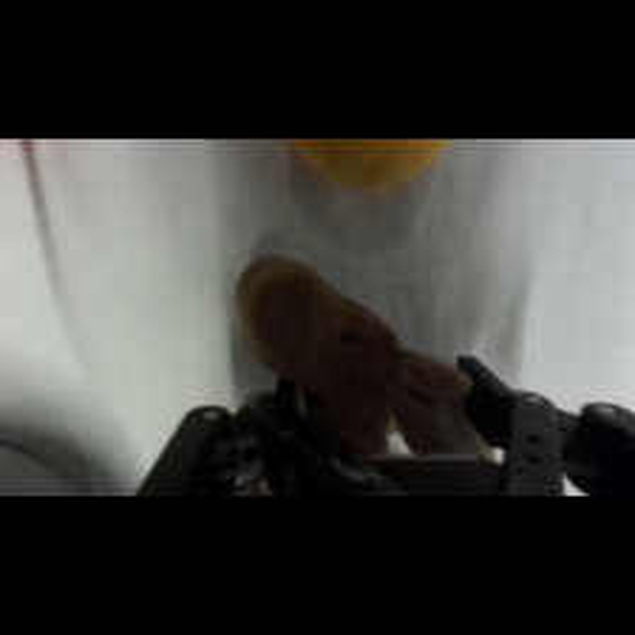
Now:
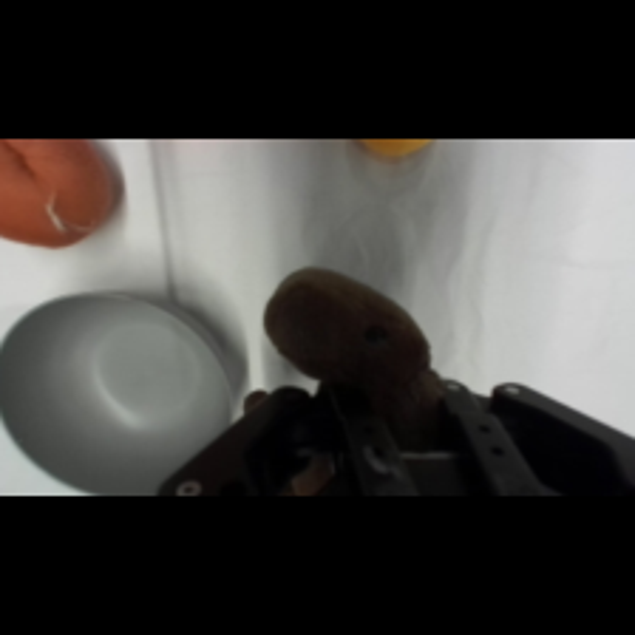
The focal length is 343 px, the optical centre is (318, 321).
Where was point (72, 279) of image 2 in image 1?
out of view
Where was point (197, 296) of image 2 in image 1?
[48, 422]
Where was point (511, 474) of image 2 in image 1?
on the gripper
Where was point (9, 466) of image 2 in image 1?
out of view
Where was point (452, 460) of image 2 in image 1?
on the gripper
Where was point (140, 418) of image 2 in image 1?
out of view
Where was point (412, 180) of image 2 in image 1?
[400, 226]
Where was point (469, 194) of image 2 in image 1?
[493, 246]
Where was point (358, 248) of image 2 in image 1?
hidden
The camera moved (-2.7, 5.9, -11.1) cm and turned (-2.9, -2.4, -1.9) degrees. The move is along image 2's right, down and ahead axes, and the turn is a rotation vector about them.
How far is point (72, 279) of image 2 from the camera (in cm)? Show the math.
Match in image 1: out of view, so can't triangulate
Depth ≈ 28.6 cm
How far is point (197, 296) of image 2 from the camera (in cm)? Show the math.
Match in image 1: (48, 422)
Lens distortion: small
Without the rotation = (48, 422) rotated by (2.9, 2.4, 1.9) degrees = (71, 392)
Shift in x = 71 - 197 = -126 px
Pixels from centre = 71 - 318 = -247 px
Depth = (focal length × move right - pixels from centre × move ahead) / shift = (343 × (-2.7) - (-247) × (-11.1)) / (-126) = (-926.1 - 2741.7) / (-126) = -3667.8 / (-126) = 29.1 cm
